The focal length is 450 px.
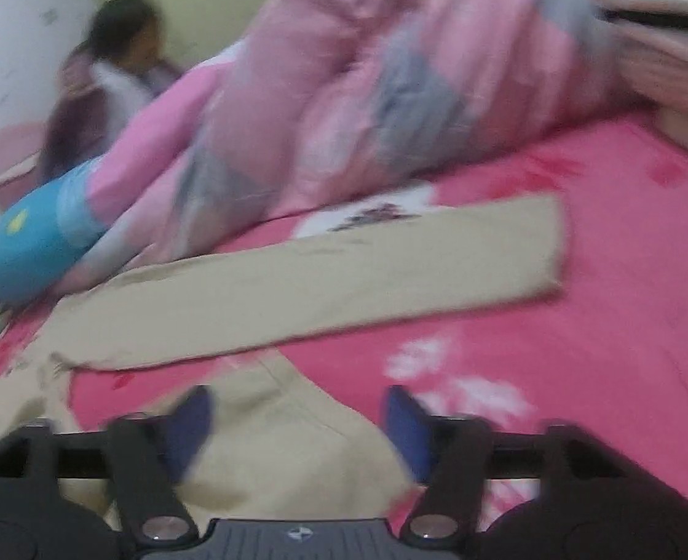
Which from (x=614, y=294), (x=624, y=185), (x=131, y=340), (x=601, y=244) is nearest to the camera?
(x=614, y=294)

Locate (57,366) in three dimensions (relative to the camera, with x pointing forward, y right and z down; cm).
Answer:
(51.4, -37.2, 11.4)

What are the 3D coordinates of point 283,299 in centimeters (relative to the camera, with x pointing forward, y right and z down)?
(44.1, -5.8, 1.9)

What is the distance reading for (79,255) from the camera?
760mm

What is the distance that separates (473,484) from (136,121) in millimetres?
849

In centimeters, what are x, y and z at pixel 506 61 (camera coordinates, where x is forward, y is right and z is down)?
(45.8, 18.8, -24.5)

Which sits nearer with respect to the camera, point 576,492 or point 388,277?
point 576,492

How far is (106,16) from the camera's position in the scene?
0.970 metres

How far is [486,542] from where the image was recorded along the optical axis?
5.6cm

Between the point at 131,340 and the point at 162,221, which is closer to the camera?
the point at 131,340

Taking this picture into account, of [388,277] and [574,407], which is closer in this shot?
[574,407]

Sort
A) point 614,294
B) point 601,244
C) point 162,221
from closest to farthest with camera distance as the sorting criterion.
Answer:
point 614,294 → point 601,244 → point 162,221

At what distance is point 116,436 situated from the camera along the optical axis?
77mm

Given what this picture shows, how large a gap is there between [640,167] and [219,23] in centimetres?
211.5

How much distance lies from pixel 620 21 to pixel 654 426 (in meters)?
0.399

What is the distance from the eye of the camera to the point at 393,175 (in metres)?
0.551

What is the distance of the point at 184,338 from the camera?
459 millimetres

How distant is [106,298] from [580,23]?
805mm

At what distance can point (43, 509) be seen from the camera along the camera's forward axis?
2.03 inches

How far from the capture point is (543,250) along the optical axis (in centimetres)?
31.8

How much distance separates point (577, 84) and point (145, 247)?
0.674m

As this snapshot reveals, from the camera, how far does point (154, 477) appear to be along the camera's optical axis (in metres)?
0.066

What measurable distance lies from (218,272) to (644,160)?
51.6 centimetres
